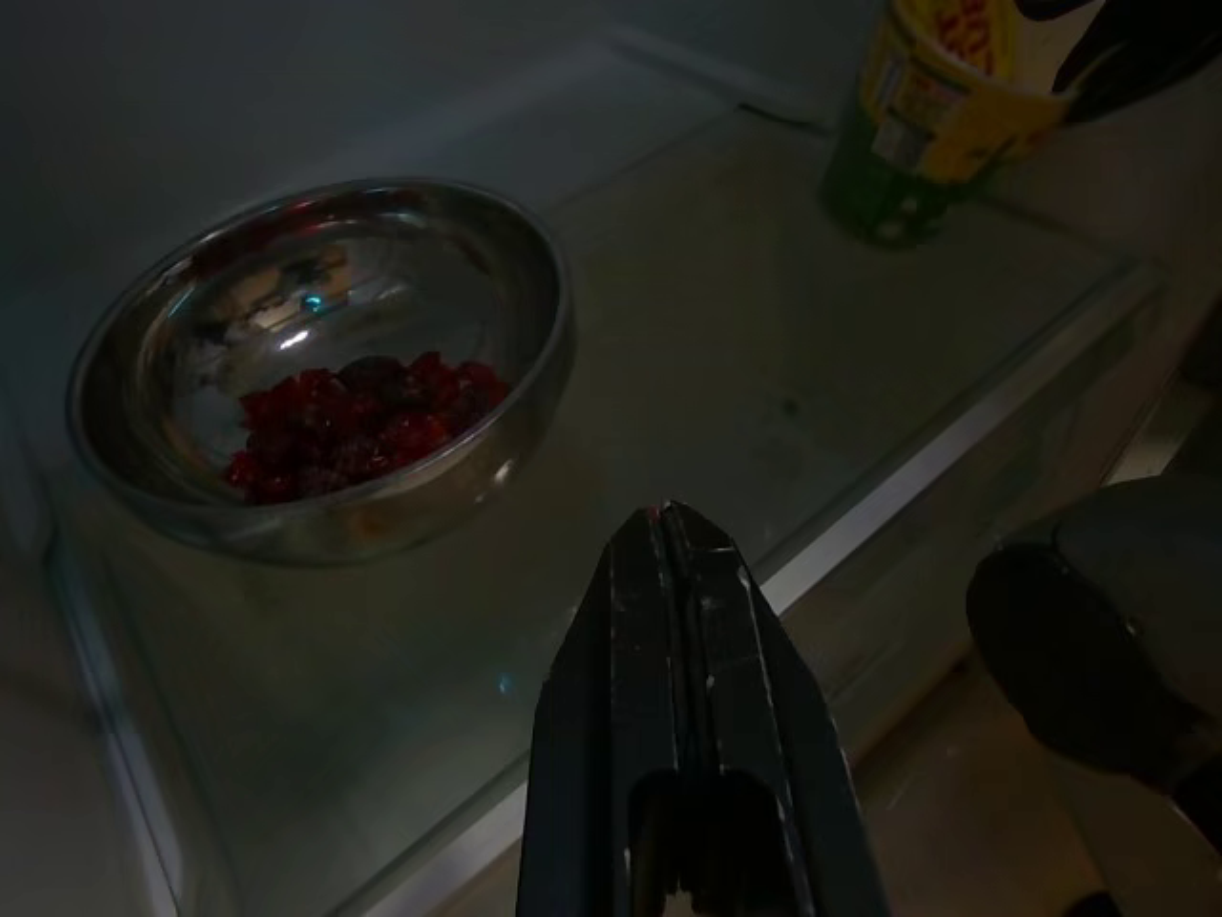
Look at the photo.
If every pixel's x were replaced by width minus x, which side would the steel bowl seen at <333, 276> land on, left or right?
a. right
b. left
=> a.
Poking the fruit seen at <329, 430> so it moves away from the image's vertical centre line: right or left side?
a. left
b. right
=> b.
